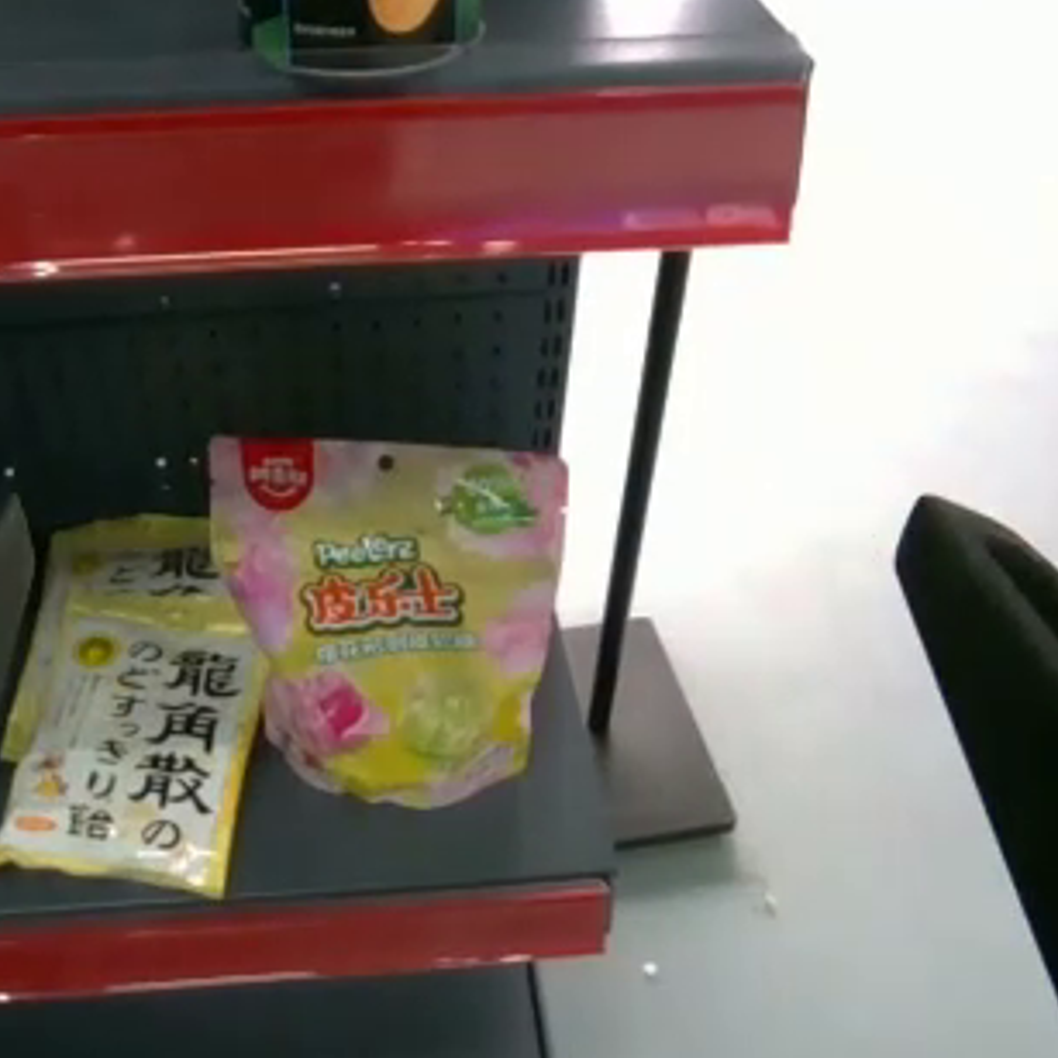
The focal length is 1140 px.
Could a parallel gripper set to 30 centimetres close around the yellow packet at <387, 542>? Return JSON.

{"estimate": true}

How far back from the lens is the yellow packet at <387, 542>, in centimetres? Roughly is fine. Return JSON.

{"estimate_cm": 55}

